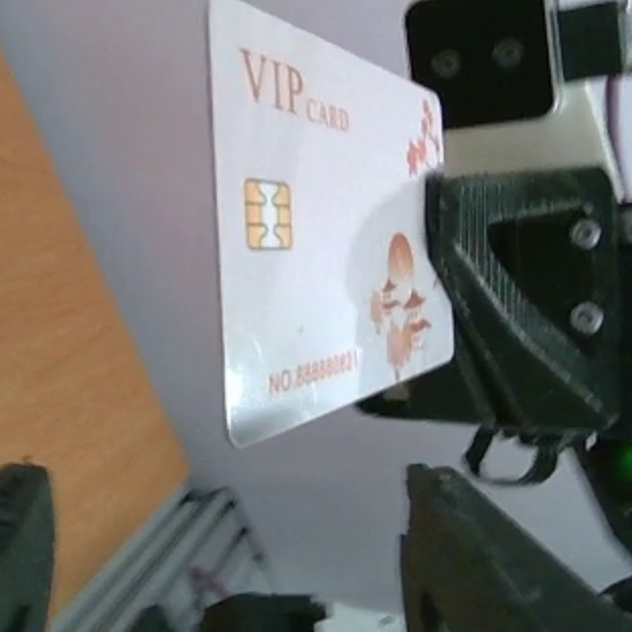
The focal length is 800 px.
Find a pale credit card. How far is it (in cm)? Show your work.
Position in the image: (335, 306)
Edges: (323, 40), (341, 406)
Span in the image = √((341 - 323)² + (406 - 40)²) = 366 px
Real span ≈ 5.4 cm
Depth = focal length · real span / span in the image = 800 · 5.4 / 366 = 11.8 cm
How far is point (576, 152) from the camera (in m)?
0.230
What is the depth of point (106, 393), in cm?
67.8
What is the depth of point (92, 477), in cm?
60.6
